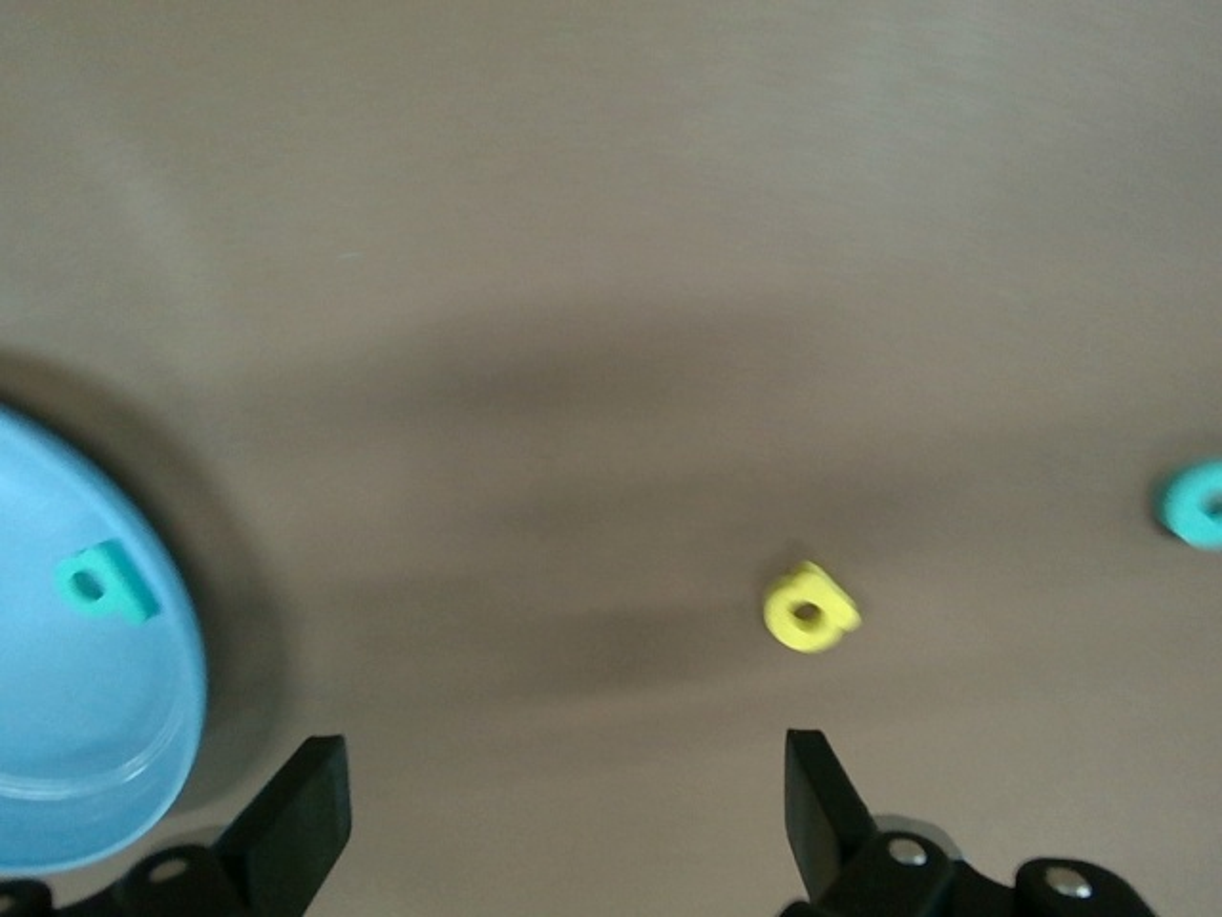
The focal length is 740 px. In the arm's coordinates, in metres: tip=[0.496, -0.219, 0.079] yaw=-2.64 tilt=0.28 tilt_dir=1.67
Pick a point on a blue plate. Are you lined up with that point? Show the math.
Blue plate: pixel (77, 767)
Going straight down, the gripper lands at: (614, 566)
Gap right in the image ~ -0.213 m
Gap up in the image ~ -0.091 m
Image right, in the arm's axes = (cos(yaw), sin(yaw)) = (cos(-2.64), sin(-2.64)) = (-0.877, -0.481)
Image up, in the arm's axes = (-sin(yaw), cos(yaw)) = (0.481, -0.877)
Move = gap right * image right + gap up * image up = -0.213 * (-0.877, -0.481) + (-0.091) * (0.481, -0.877) = (0.143, 0.182) m
Target = tip + move = (0.496, -0.219) + (0.143, 0.182) = (0.639, -0.037) m
Distance to move = sqrt(0.143**2 + 0.182**2) = 0.231 m
Lined up (within 0.02 m)? 0.231 >= 0.02, so no
